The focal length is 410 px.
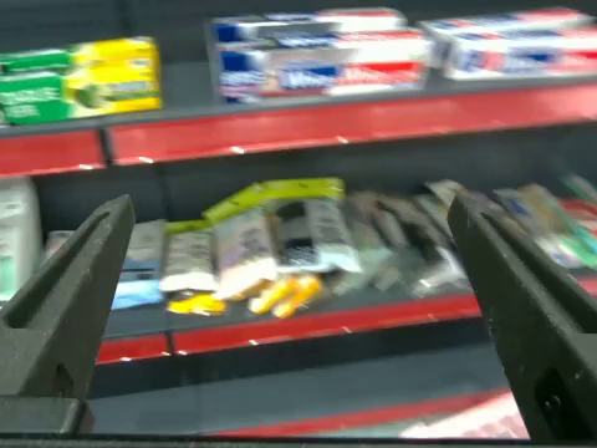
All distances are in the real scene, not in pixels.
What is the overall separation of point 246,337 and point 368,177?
1.475ft

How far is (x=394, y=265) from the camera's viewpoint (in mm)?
773

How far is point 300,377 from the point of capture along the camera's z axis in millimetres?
1039

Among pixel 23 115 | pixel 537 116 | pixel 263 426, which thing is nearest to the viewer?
pixel 23 115

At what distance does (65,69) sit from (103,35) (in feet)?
0.932

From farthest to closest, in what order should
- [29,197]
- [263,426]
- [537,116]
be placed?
[263,426] → [29,197] → [537,116]

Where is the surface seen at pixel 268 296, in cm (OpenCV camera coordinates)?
(-5.8, 13.1, 71.2)

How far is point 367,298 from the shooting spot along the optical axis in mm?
758

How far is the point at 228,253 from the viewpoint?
75.5cm

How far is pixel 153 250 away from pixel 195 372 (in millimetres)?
424

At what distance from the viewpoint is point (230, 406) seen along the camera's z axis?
0.982 metres

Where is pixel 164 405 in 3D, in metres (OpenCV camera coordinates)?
(-0.336, 0.452, 0.972)

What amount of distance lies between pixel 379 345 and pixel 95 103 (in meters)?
0.935

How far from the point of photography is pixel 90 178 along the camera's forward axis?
0.775m

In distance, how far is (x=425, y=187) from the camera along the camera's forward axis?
967mm

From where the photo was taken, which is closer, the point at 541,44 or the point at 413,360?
the point at 541,44

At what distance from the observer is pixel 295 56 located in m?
0.421

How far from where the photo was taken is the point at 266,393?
3.306 ft

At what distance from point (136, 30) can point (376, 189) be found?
1.922ft

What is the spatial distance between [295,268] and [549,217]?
0.608m

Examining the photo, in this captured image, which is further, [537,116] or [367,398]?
[367,398]

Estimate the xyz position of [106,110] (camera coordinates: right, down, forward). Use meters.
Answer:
(-0.206, -0.121, 0.413)

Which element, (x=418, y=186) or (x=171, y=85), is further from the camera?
(x=418, y=186)
